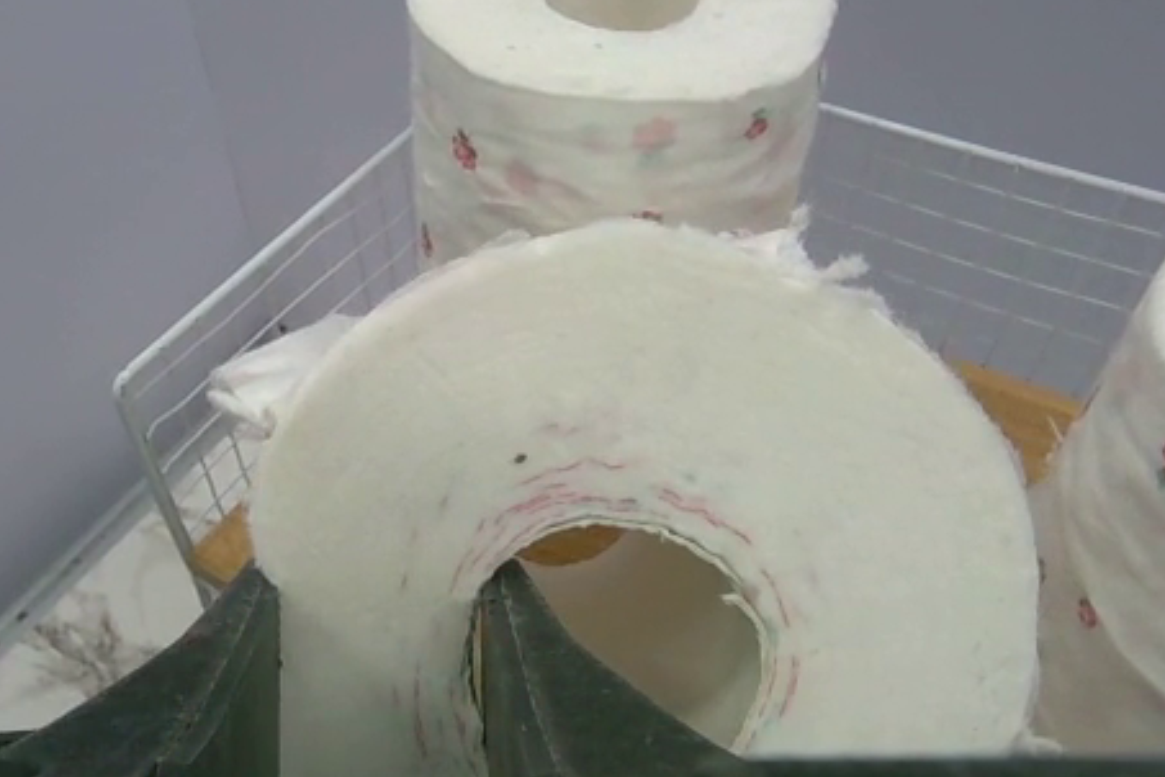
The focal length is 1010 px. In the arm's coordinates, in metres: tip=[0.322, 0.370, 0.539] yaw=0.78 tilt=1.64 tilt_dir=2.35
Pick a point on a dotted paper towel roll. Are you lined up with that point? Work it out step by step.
Dotted paper towel roll: pixel (1143, 492)
Where the gripper would land if lowered straight down: (392, 581)
Gap right in the picture ≈ 0.123 m
Gap up in the picture ≈ 0.019 m
Picture right, in the arm's axes = (cos(yaw), sin(yaw)) = (cos(0.78), sin(0.78)) = (0.711, 0.703)
Picture up, in the arm's axes = (-sin(yaw), cos(yaw)) = (-0.703, 0.711)
Move = gap right × picture right + gap up × picture up = 0.123 × (0.711, 0.703) + 0.019 × (-0.703, 0.711) = (0.074, 0.100) m
Goal = tip + move = (0.322, 0.370) + (0.074, 0.100) = (0.396, 0.470) m
Distance to move = √(0.074² + 0.100²) = 0.124 m
Lined up (within 0.02 m)? 0.124 ≥ 0.02, so no
